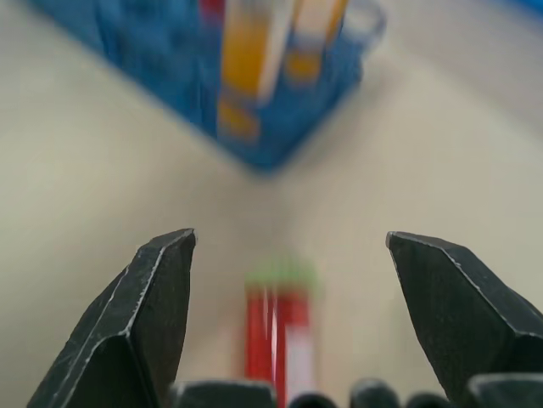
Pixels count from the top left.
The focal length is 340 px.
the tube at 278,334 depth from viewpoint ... 6 inches
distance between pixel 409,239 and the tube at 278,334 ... 3 inches
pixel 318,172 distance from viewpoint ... 8 inches
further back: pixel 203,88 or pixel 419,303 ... pixel 203,88
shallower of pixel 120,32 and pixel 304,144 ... pixel 120,32
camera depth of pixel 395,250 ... 4 inches
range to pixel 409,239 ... 4 inches
